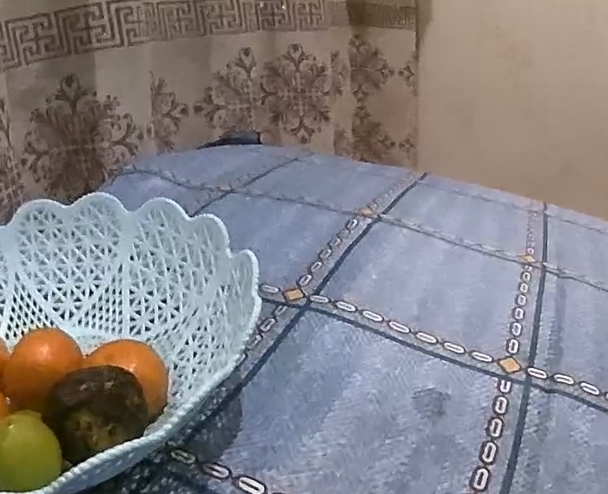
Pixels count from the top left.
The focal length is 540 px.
Is distance camera to point x=332, y=330 smaller than 47 cm? Write 1 for yes and 0 for no.
Answer:
1
Work out how far point x=311, y=221 is from point x=198, y=245. (Unit: centimetres) No need to be exact. Leave out the unit.
Answer:
14
I want to know how far point x=286, y=236 is from point x=524, y=140. (Unit: centimetres) No need to be exact. Leave out the unit.
Answer:
87
Estimate depth: point x=482, y=176. (Unit: centimetres) No need to be exact. Leave out the unit.
Answer:
114
I want to know how far point x=482, y=176 is from point x=461, y=43. (Unit: centimetres) No need to be exact. Leave out the unit.
Answer:
29
Give me the depth of point x=311, y=221. (Unit: centimetres) No need to be exact. Leave out the unit.
Answer:
40
What depth does the camera see point x=198, y=245 at, in centimetres? No need to be exact. Leave out the unit.
Answer:
27
At what distance from the camera does point x=461, y=43 appear, in centimetres? No need to be exact. Leave out the unit.
Answer:
106
